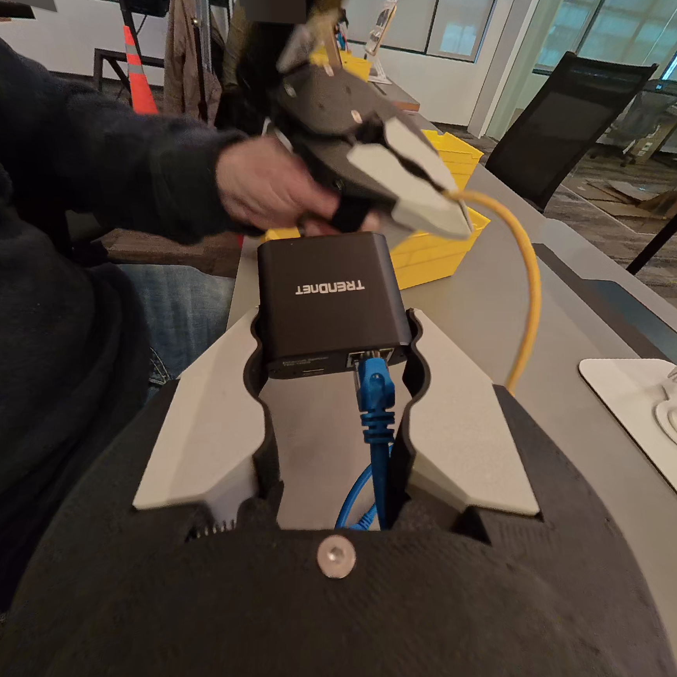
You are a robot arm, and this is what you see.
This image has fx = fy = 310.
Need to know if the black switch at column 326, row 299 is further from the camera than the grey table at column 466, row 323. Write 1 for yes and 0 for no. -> 0
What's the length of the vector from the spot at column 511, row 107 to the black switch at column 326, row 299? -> 5.834 m
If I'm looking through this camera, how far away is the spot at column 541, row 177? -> 1.167 m
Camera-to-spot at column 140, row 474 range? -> 0.065 m
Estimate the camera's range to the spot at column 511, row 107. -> 4.392 m
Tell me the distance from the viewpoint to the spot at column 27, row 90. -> 0.274 m
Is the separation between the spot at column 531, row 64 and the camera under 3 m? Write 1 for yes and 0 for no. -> 0
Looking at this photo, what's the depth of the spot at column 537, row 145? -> 1.227 m
